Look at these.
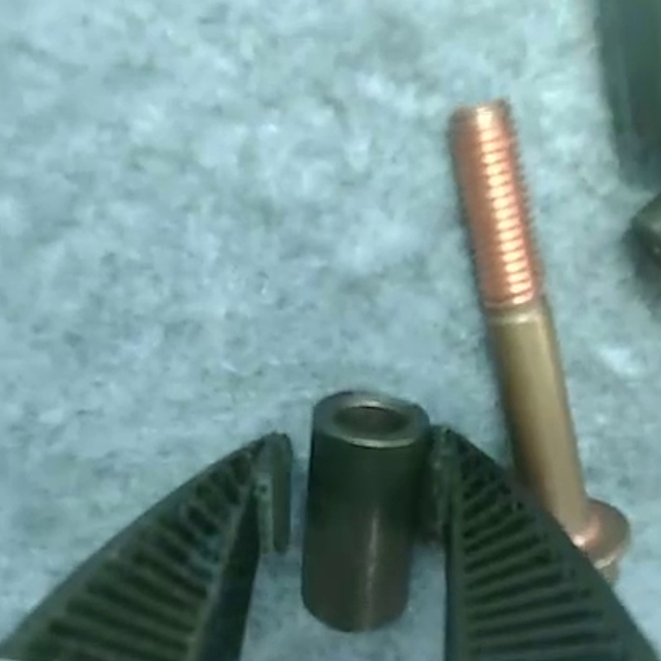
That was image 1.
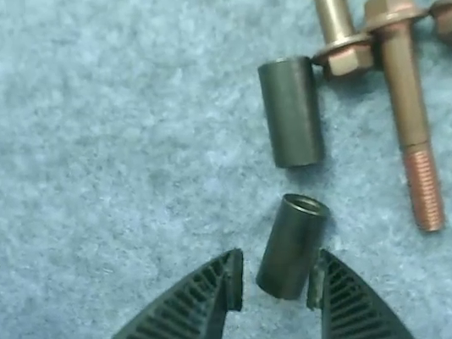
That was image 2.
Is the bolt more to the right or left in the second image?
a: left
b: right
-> b
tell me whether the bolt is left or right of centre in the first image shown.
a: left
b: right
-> b
